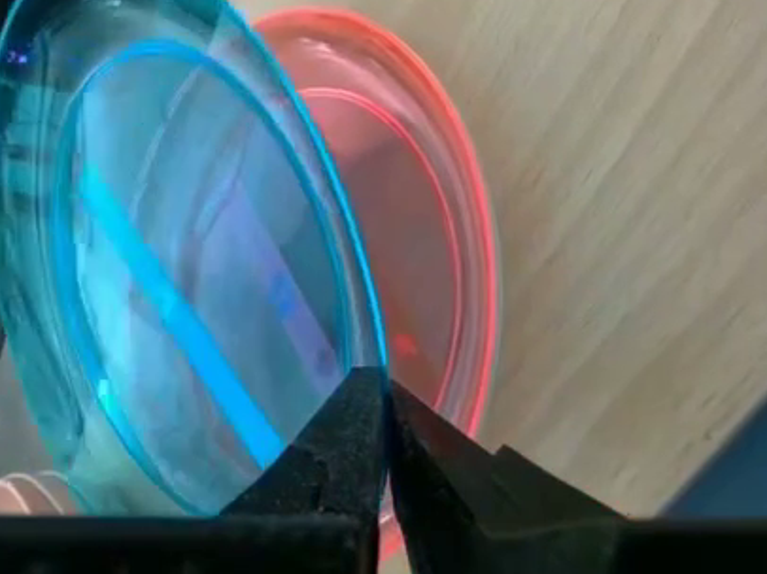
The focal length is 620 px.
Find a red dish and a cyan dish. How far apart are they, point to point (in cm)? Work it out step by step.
Red dish: at (433, 253), depth: about 14.4 cm
Cyan dish: at (169, 244), depth: about 16.3 cm
Difference across the image: about 6.7 cm
Depth difference = 16.3 - 14.4 = 1.9 cm
Straight-line distance = sqrt(difference across the image^2 + depth difference^2) = sqrt(6.7^2 + 1.9^2) = 7.0 cm
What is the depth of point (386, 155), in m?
0.155
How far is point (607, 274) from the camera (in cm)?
12.1
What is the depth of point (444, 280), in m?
0.141
